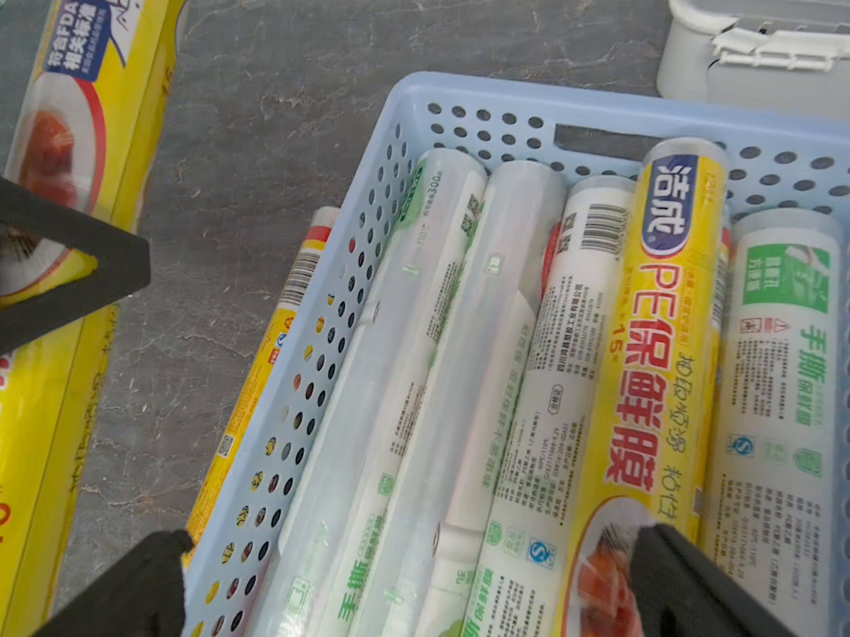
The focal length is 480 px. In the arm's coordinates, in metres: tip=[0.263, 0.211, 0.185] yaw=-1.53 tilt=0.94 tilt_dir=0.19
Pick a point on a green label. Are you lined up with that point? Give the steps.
Green label: pixel (785, 279)
Spot straight below the gripper: (464, 562)
Offset right in the image ≈ 0.160 m
Offset up in the image ≈ 0.115 m
Image right, in the arm's axes = (cos(yaw), sin(yaw)) = (cos(-1.53), sin(-1.53)) = (0.041, -0.999)
Image up, in the arm's axes = (-sin(yaw), cos(yaw)) = (0.999, 0.041)
Move = offset right * image right + offset up * image up = 0.160 * (0.041, -0.999) + 0.115 * (0.999, 0.041) = (0.121, -0.155) m
New position = tip + move = (0.263, 0.211) + (0.121, -0.155) = (0.384, 0.056) m
Length of the move = sqrt(0.121^2 + (-0.155)^2) = 0.197 m
Lined up (within 0.02 m)? 0.197 >= 0.02, so no
